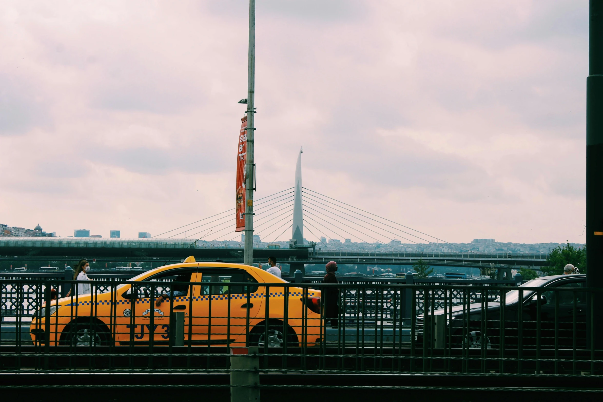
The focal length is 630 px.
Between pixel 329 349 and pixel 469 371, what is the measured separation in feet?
4.98

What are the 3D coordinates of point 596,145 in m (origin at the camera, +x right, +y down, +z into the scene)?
(3.19, -0.61, 6.80)

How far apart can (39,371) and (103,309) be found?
2.20m

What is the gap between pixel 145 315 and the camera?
6.98m

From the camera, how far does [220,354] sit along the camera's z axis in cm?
623

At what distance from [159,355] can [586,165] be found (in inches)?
195

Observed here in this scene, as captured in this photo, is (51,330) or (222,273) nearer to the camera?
(51,330)

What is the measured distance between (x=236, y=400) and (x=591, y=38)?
222 inches

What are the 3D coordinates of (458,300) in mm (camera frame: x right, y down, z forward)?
(2224, 1412, 8898)

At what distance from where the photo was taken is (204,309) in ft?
26.7

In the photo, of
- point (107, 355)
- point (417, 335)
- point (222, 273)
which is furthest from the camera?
point (222, 273)

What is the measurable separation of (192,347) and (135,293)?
1059mm

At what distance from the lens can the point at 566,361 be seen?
20.6ft

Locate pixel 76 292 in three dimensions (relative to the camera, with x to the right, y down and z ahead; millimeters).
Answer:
(-2326, 944, 6496)

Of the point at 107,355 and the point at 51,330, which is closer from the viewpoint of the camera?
the point at 107,355

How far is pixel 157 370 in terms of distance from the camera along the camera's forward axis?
5.91m

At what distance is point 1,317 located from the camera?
21.9 ft

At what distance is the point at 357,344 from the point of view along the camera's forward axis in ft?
21.9

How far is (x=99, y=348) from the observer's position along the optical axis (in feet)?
22.3

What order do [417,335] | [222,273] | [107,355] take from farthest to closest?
[222,273], [417,335], [107,355]

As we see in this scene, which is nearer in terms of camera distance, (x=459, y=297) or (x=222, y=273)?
(x=459, y=297)

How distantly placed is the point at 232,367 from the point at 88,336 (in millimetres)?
3617

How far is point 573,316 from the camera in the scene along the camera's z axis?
250 inches
